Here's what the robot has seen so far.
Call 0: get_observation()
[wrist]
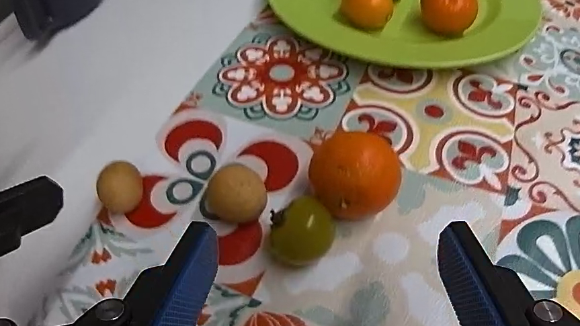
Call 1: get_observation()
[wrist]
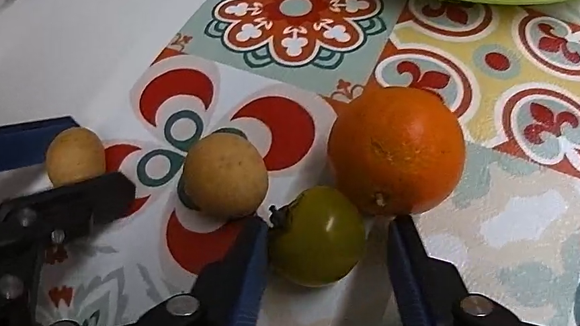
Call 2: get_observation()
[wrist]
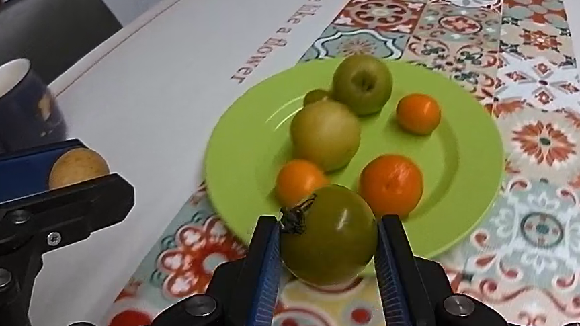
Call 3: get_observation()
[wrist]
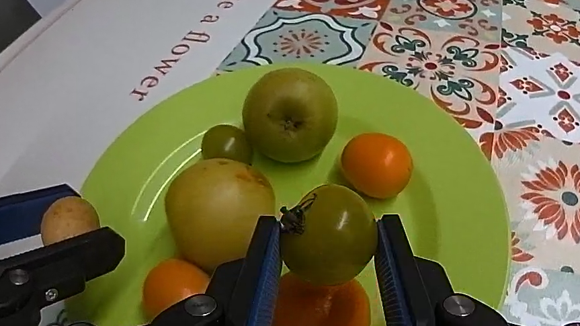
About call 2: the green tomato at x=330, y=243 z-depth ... 10.3 centimetres.
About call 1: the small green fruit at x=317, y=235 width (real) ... 2.7 centimetres.
